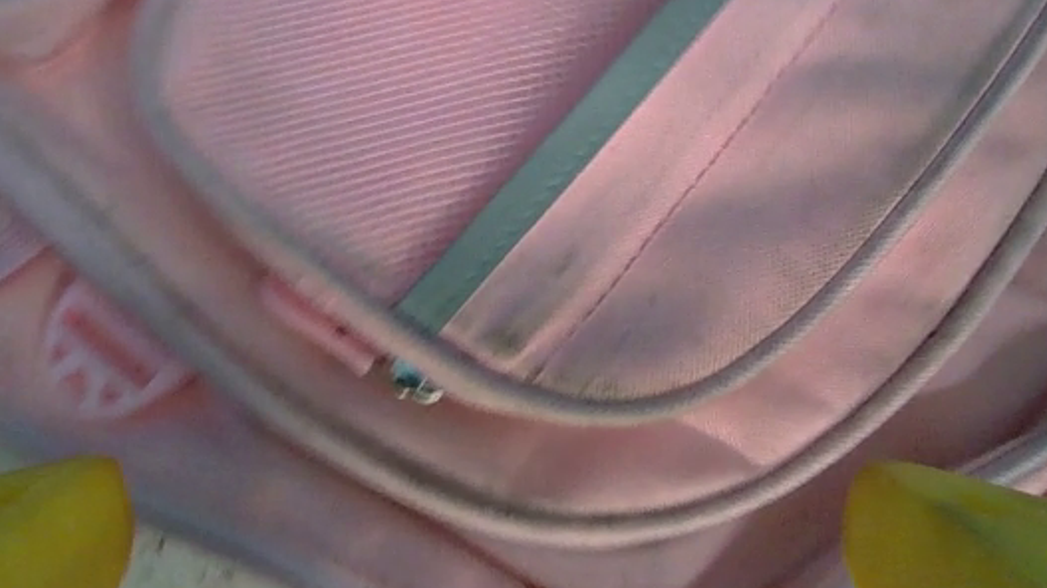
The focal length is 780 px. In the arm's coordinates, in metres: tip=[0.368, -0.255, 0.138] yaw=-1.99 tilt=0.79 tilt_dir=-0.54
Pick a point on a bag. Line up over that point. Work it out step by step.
Bag: pixel (501, 161)
Going straight down, the gripper lands at: (447, 488)
Error right in the picture ≈ 0.007 m
Error up in the picture ≈ 0.059 m
Picture right, in the arm's axes = (cos(yaw), sin(yaw)) = (cos(-1.99), sin(-1.99)) = (-0.407, -0.913)
Picture up, in the arm's axes = (-sin(yaw), cos(yaw)) = (0.913, -0.407)
Move = error right × picture right + error up × picture up = 0.007 × (-0.407, -0.913) + 0.059 × (0.913, -0.407) = (0.051, -0.030) m
Target = tip + move = (0.368, -0.255) + (0.051, -0.030) = (0.419, -0.285) m
Length of the move = √(0.051² + (-0.030)²) = 0.059 m
Already lined up (within 0.02 m)? 0.059 ≥ 0.02, so no
